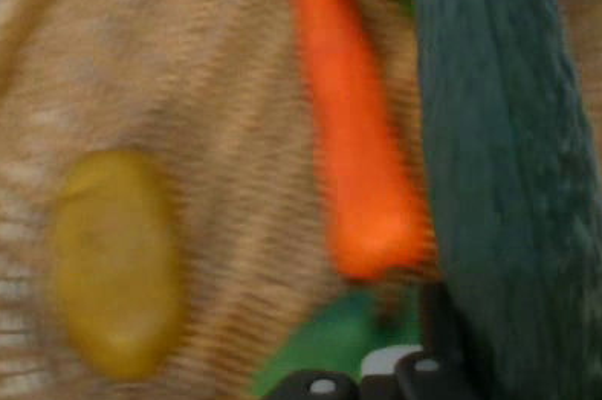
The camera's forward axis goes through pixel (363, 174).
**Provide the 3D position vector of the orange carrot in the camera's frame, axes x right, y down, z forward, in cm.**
0.6, 2.1, 35.6

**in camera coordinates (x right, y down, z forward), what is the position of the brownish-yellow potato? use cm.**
-9.1, 4.6, 34.7

